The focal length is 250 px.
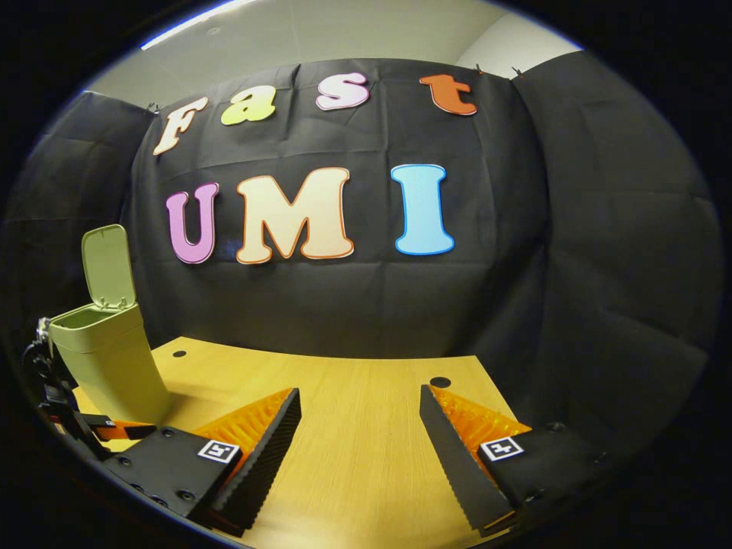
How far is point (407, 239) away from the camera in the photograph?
706 millimetres

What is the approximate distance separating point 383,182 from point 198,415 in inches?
35.06

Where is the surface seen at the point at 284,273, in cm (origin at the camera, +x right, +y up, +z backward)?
(-25.7, 0.5, -73.5)

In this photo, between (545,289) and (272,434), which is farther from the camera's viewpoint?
(545,289)

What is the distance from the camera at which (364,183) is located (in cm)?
69.8

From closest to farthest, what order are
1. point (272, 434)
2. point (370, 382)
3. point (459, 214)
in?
point (272, 434), point (370, 382), point (459, 214)

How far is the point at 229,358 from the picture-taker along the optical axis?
67.4cm

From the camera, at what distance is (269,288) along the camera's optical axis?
2.439 ft

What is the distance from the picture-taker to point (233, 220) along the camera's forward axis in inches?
27.99

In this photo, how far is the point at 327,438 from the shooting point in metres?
0.380

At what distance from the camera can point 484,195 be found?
0.667m

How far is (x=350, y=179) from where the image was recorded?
69.9 cm

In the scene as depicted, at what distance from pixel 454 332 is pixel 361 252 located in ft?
1.371

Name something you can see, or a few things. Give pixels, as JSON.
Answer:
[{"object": "bin", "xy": [110, 365]}]

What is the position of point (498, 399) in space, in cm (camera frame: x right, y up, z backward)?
(33.7, -35.3, -46.8)

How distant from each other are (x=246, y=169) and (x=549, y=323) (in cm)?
123.1

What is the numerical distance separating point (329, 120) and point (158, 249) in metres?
0.878

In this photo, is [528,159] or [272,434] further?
[528,159]
